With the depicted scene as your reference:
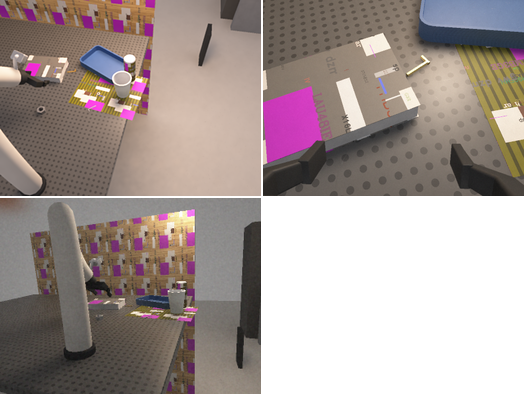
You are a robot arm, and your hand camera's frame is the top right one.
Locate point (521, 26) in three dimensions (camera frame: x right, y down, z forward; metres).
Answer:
(0.215, -0.120, 0.335)

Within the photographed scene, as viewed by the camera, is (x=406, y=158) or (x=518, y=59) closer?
(x=406, y=158)

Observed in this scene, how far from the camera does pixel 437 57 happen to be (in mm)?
316

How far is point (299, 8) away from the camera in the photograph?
15.61 inches

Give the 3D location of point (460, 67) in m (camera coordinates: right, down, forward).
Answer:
(0.102, -0.047, 0.305)

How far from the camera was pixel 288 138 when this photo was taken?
0.227m

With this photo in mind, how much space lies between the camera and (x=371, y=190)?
0.226m

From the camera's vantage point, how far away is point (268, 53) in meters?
0.341

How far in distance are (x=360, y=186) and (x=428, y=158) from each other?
0.087 m

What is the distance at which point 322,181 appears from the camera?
234 mm

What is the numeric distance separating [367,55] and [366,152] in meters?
0.132

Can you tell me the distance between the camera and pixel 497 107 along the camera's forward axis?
26.7 centimetres

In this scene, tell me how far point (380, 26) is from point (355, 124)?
0.665 ft

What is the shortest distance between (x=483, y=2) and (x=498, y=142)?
0.874 ft

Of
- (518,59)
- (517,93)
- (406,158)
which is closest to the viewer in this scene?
(406,158)

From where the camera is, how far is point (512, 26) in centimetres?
33.6

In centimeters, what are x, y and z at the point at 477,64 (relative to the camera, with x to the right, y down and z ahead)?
(12.7, -5.1, 30.4)

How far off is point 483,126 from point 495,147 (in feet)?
0.095

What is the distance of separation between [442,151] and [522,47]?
0.701 ft

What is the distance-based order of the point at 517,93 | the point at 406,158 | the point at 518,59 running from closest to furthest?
the point at 406,158 < the point at 517,93 < the point at 518,59

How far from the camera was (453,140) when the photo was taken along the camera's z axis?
249 mm
